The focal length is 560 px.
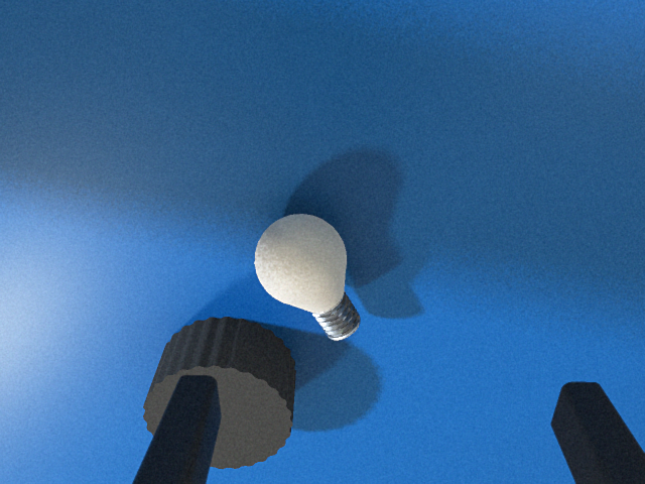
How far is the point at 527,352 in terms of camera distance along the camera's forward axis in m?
0.22

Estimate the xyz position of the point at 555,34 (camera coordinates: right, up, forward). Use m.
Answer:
(0.067, 0.060, 0.160)

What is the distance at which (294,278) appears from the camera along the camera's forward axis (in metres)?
0.17

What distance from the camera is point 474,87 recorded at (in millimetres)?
168

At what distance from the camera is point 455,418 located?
0.796 feet

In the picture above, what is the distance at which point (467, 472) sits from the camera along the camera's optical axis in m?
0.26

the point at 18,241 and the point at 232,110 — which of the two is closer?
the point at 232,110

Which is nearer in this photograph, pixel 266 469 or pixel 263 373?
pixel 263 373

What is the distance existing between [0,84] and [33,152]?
23mm

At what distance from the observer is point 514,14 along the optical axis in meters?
0.16

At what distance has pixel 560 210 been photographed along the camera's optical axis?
190 millimetres

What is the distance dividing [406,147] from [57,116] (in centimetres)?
11.0

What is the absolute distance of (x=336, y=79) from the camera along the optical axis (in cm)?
16.7

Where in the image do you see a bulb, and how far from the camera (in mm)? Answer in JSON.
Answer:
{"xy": [307, 271], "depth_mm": 168}

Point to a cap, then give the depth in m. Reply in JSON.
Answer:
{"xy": [242, 381], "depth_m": 0.195}

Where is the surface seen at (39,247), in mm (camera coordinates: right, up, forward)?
(-101, -2, 199)

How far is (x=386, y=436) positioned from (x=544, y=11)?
0.18 meters

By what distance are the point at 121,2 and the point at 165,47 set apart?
0.054ft

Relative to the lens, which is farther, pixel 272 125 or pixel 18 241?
pixel 18 241
